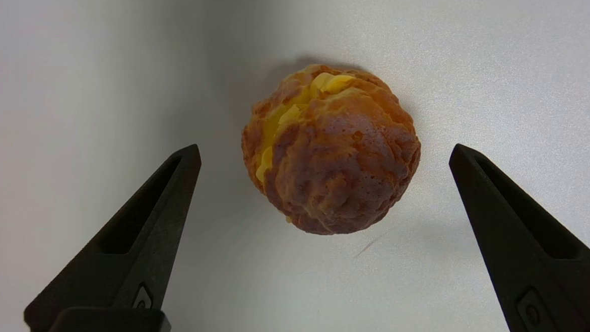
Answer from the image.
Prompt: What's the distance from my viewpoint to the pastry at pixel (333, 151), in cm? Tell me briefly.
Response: I'd say 11.6 centimetres.

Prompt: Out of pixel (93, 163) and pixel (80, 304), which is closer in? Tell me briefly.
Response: The nearer one is pixel (80, 304).

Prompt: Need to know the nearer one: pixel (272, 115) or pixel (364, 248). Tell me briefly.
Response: The closer one is pixel (272, 115).

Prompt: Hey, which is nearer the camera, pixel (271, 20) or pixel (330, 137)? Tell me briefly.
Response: Looks like pixel (330, 137).

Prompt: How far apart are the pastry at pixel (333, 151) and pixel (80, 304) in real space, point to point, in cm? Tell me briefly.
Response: About 8.3 centimetres apart.

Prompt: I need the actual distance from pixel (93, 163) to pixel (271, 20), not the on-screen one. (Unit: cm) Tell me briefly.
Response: 13.9 centimetres or so.

